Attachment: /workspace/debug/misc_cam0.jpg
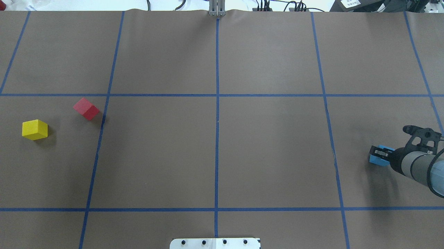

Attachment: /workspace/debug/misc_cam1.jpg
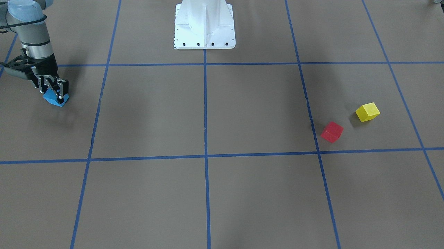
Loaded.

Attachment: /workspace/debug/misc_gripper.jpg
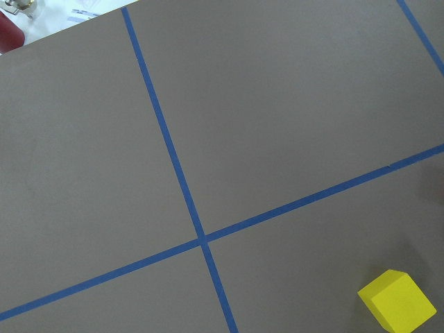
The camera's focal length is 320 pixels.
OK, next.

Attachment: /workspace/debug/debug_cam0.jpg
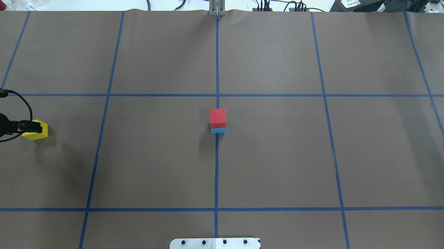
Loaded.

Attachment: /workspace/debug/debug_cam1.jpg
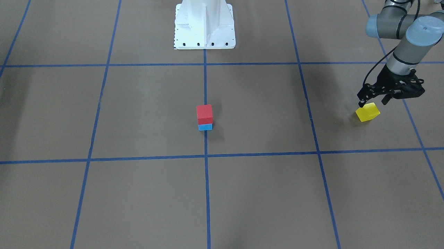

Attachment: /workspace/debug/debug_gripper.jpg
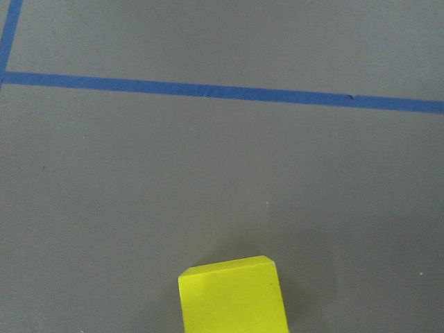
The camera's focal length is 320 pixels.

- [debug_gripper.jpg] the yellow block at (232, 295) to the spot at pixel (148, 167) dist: 0.110 m.
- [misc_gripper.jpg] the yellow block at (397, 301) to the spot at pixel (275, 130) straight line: 0.255 m.
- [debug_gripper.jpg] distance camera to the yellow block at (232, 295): 0.162 m.
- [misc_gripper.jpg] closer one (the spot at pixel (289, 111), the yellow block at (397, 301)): The yellow block at (397, 301).
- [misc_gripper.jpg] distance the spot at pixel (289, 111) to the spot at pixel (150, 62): 0.228 m.
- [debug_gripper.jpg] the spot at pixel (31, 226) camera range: 0.223 m.
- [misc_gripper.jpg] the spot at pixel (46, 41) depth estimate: 0.533 m.
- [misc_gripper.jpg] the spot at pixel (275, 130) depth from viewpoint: 0.459 m.
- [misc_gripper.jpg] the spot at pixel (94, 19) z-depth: 0.533 m.
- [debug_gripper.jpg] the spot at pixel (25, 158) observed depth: 0.233 m.
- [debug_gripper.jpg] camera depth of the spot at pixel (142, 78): 0.244 m.
